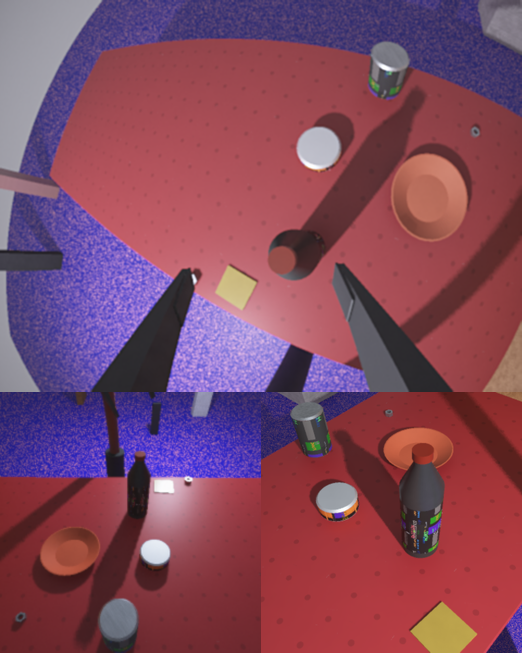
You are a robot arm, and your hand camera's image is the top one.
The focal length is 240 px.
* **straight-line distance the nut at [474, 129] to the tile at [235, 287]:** 618 mm
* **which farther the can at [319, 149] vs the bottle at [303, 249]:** The can
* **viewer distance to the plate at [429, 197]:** 388 mm
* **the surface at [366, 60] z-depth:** 467 mm
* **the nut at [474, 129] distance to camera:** 365 mm
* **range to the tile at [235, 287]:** 484 mm
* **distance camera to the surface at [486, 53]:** 850 mm
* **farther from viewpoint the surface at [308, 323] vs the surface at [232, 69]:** The surface at [232, 69]
